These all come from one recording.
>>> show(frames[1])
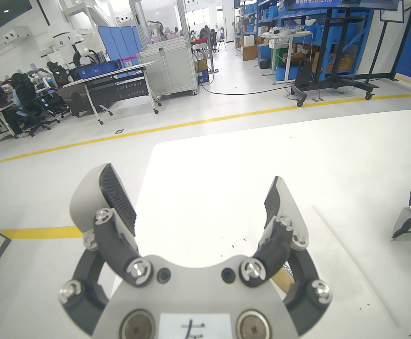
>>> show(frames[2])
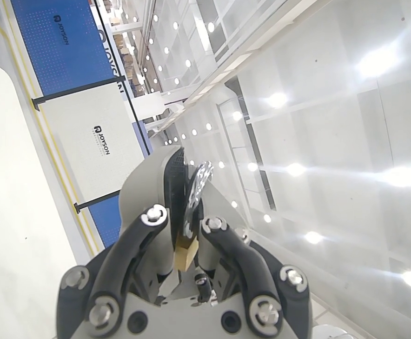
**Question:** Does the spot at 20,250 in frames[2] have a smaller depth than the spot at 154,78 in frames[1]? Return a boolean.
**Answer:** true

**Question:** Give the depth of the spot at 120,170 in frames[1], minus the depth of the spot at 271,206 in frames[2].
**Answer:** -8.02 m

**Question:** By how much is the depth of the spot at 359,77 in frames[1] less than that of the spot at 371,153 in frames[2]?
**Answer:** 3.62 m

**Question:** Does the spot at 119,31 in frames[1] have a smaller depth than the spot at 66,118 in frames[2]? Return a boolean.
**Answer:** false

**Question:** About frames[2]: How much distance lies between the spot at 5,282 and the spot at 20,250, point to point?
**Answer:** 0.06 m

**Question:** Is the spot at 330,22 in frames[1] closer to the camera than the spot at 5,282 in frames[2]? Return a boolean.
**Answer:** false

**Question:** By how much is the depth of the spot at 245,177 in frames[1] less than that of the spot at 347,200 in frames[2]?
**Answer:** 6.35 m

